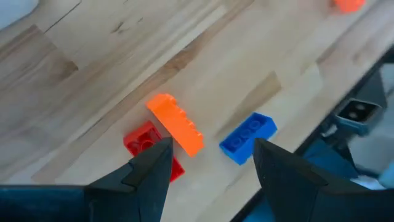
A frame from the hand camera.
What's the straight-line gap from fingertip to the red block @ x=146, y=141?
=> 10.1 centimeters
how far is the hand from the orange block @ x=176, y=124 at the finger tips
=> 8.5 centimeters
